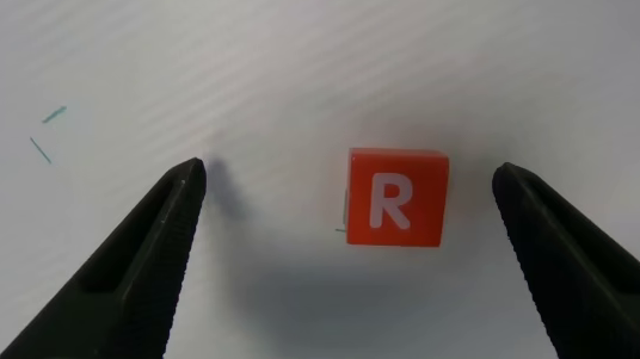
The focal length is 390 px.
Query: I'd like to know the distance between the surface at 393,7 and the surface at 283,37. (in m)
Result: Estimated: 0.035m.
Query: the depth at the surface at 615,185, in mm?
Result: It's 130mm away.
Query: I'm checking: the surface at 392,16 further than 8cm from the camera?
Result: Yes
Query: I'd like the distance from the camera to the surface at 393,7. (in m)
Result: It's about 0.119m away.
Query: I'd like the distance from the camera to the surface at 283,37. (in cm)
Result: 12.1cm.
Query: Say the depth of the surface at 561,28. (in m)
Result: Somewhere near 0.120m.
